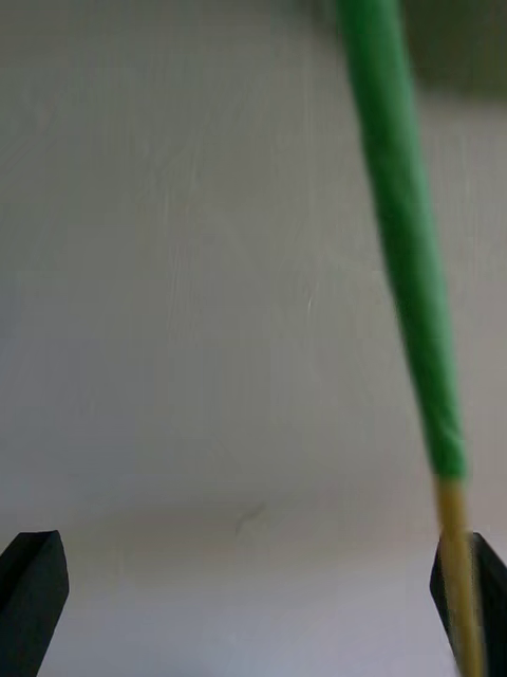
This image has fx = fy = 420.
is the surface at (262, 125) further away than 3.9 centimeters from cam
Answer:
Yes
